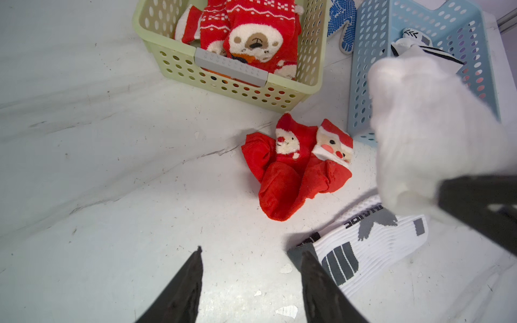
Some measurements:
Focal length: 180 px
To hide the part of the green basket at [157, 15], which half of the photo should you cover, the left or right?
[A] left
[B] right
A
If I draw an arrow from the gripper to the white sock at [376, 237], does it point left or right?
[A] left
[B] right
B
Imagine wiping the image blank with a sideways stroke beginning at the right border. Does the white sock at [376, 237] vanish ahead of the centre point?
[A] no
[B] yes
B
